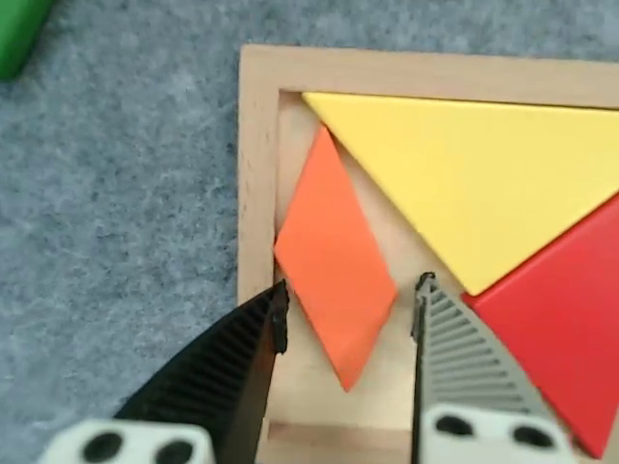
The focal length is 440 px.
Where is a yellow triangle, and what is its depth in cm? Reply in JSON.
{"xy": [483, 184], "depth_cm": 10.7}
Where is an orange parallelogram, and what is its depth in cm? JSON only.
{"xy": [333, 252], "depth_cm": 11.7}
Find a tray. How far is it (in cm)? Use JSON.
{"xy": [255, 174], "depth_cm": 11.1}
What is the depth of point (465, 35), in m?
0.107
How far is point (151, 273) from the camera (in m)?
0.126
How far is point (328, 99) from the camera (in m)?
0.103
